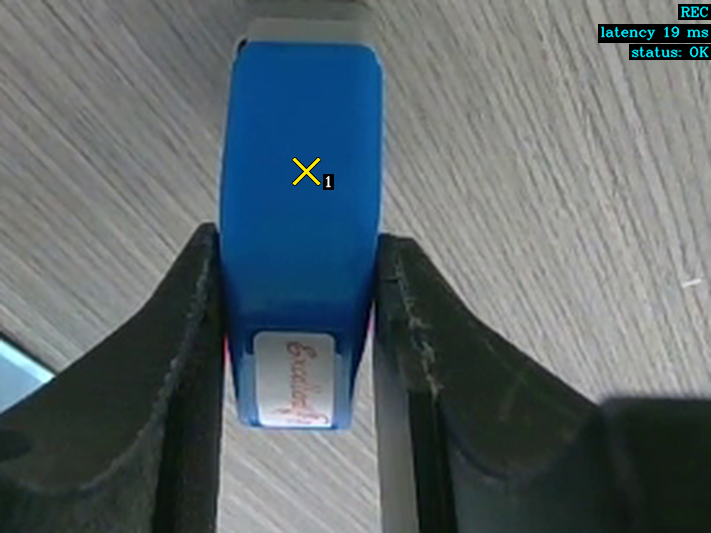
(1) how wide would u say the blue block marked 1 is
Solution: 20 mm
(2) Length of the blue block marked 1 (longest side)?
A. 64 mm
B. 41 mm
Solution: A
